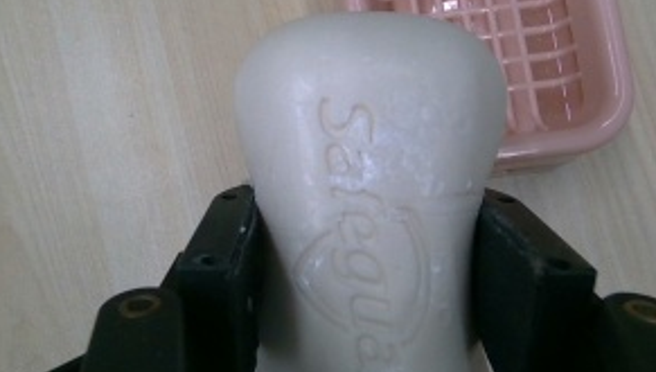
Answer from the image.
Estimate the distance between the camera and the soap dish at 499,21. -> 174 mm
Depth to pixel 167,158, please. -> 185 mm
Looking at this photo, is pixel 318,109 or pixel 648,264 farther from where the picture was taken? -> pixel 648,264
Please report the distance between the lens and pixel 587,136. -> 152 mm
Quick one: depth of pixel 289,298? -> 74 mm
